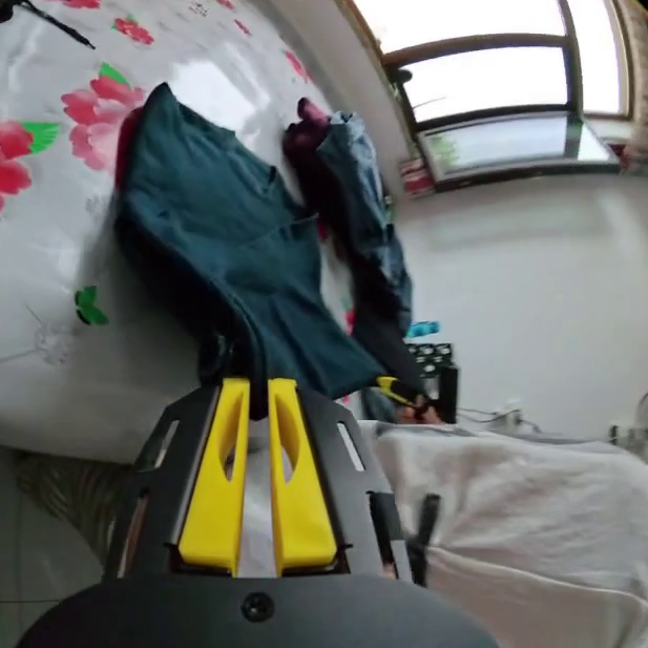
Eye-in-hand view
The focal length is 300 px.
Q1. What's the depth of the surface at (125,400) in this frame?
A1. Approximately 0.224 m

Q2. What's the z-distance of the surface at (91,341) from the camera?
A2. Approximately 0.201 m

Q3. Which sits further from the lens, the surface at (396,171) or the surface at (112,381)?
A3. The surface at (396,171)

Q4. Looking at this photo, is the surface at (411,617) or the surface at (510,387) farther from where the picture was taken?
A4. The surface at (510,387)

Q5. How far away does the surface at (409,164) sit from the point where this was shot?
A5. Approximately 2.079 m

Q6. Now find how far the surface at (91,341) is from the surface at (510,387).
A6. Approximately 1.943 m

